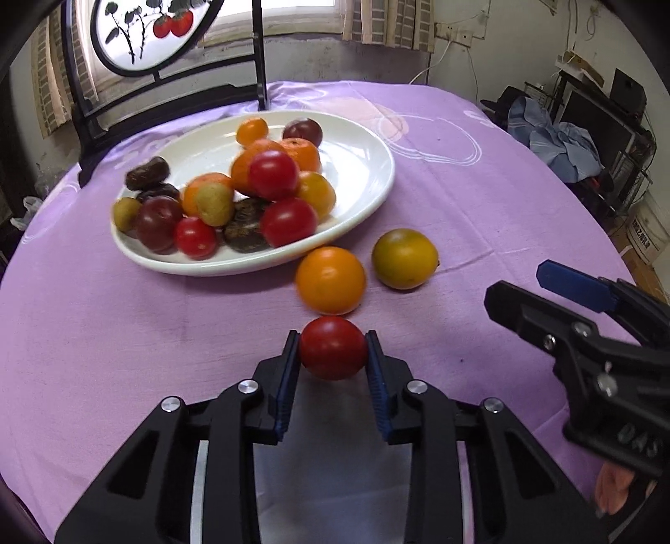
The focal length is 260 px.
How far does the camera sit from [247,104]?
35.3 centimetres

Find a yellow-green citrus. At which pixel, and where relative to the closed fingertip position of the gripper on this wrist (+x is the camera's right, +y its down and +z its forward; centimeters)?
(404, 259), offset (4.2, -4.4, 1.2)

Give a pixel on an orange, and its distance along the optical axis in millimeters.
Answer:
(331,280), 129 millimeters

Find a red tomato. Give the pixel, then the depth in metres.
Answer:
(333,347), 0.101 metres

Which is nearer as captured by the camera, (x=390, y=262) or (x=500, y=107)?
(x=390, y=262)

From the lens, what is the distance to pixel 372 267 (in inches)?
6.69

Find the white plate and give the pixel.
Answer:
(373, 184)

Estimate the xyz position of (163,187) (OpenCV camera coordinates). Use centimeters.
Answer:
(-13.9, -7.3, 17.2)

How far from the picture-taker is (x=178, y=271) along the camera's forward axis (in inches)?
4.79

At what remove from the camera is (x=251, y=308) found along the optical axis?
0.149 m

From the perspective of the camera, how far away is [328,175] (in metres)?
0.223

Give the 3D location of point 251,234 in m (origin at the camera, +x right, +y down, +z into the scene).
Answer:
(-0.048, -0.025, 0.150)

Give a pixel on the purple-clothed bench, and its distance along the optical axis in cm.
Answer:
(482, 201), 21.6 cm

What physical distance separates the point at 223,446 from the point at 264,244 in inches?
5.00

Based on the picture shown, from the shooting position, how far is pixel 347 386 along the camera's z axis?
125mm

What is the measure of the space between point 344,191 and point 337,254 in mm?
96

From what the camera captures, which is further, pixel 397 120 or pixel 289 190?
pixel 397 120

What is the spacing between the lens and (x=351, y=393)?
12.3 centimetres

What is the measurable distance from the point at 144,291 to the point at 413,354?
187 millimetres

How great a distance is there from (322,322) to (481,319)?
0.111m

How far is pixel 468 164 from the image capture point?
0.830 feet
